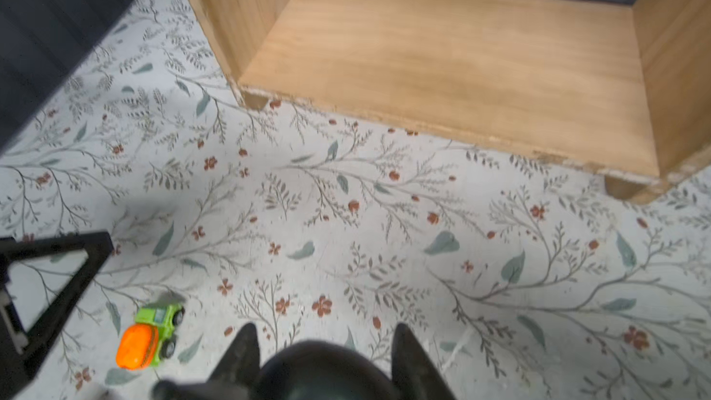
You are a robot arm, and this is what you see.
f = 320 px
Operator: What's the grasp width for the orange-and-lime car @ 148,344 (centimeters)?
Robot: approx. 4.0 centimeters
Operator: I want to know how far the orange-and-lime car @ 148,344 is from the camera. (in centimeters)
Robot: approx. 25.7 centimeters
